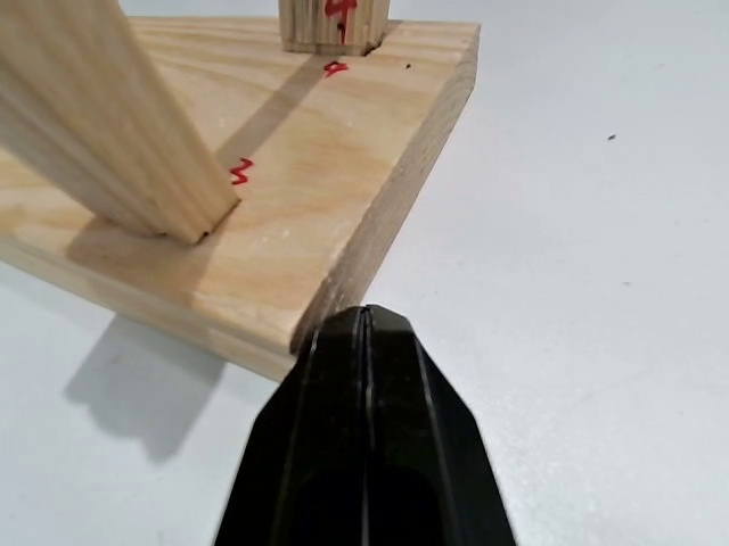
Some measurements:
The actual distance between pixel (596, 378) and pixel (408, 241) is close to 6.7 centimeters.
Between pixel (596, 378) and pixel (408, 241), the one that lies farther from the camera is pixel (408, 241).
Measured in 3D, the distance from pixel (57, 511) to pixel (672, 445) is 15.2 centimeters.
